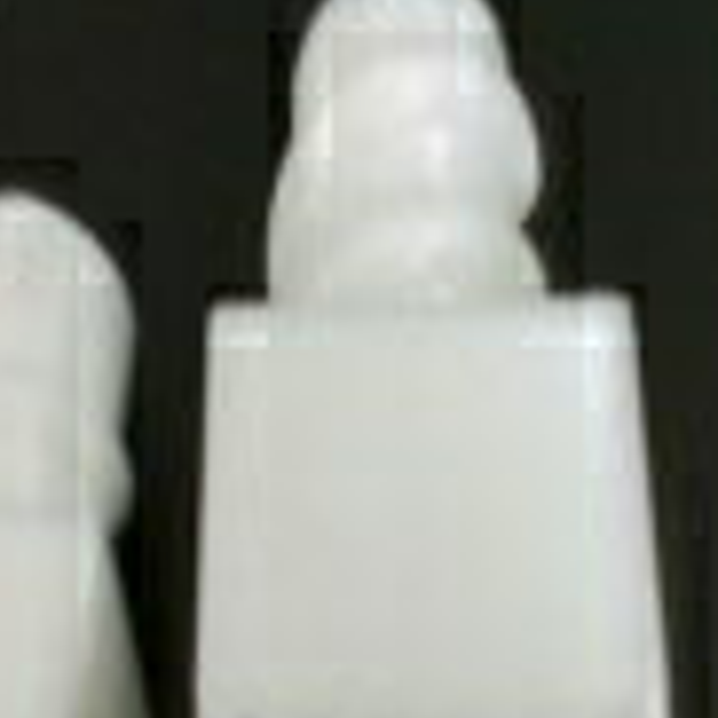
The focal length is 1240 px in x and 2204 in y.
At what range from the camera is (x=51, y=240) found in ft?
0.461

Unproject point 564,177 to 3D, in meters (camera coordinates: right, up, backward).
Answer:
(0.028, 0.014, -0.172)

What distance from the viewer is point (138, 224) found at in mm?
170

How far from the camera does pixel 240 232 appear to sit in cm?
17.0

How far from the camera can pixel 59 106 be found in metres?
0.178

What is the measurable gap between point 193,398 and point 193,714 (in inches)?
1.00

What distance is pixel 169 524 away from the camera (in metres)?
0.155

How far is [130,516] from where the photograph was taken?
15.6 cm

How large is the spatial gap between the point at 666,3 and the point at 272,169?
0.191 feet

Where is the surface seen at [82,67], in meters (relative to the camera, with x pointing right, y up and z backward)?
(-0.039, 0.023, -0.180)

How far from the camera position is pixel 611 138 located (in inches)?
6.83

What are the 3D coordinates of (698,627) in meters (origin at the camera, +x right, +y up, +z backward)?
(0.041, -0.018, -0.149)

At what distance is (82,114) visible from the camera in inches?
6.97

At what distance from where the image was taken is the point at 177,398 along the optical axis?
0.161 m
